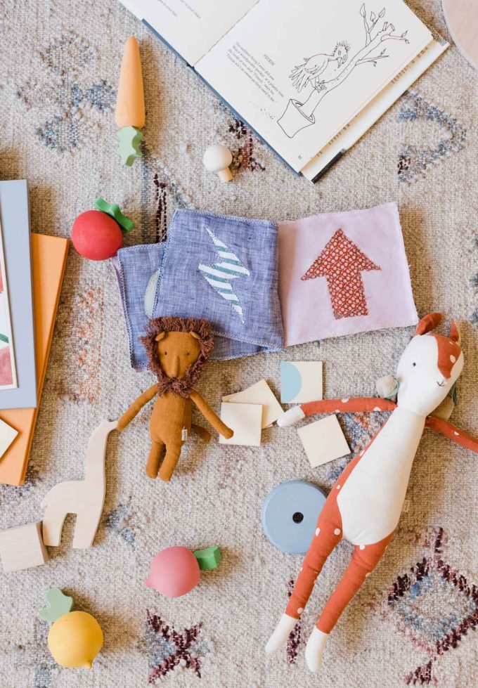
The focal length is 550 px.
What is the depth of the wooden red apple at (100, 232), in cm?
80.5
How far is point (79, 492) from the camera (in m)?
0.842
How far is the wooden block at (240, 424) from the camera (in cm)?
84.3
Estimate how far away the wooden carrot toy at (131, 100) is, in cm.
84.3
